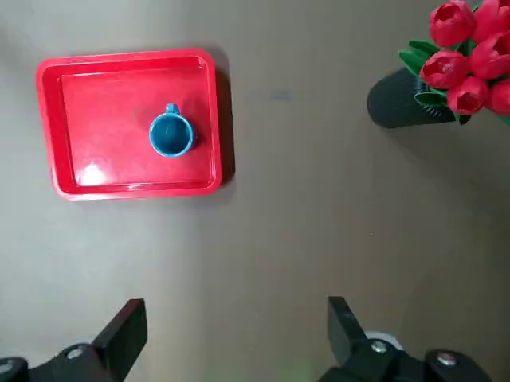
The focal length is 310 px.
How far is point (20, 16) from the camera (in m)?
0.57
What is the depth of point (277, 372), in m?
0.67
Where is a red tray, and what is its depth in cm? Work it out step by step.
Pixel: (100, 101)
Edges: (45, 131), (217, 120)
Span in the image = √((217 − 45)² + (131 − 120)²) = 172 px
Physical span ≈ 32.6 cm
Depth = focal length × physical span / span in the image = 310 × 32.6 / 172 = 58.8 cm
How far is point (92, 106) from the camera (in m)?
0.59
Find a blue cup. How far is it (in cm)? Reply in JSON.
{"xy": [170, 133], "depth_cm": 58.4}
